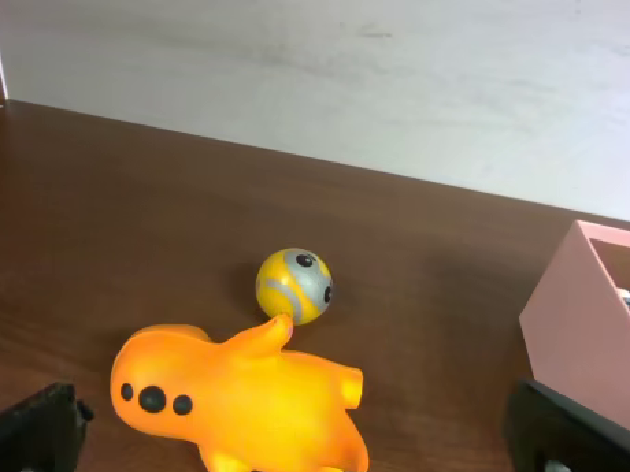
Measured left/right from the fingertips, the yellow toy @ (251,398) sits 2.3 cm to the left.
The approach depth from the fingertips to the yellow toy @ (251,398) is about 9.5 cm.
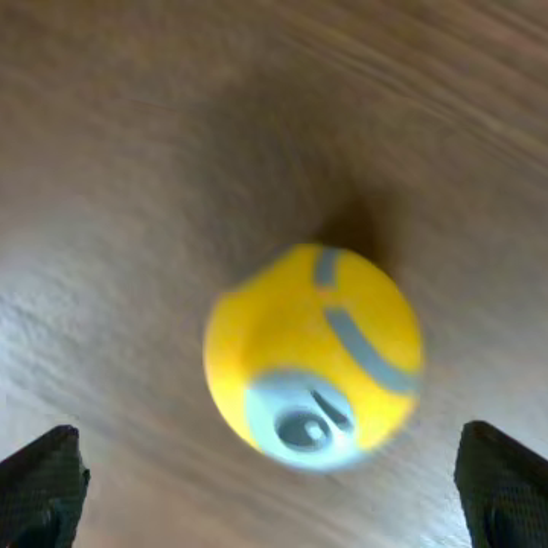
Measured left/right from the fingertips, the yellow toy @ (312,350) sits 0.9 cm to the right.
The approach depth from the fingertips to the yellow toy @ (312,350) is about 2.1 cm.
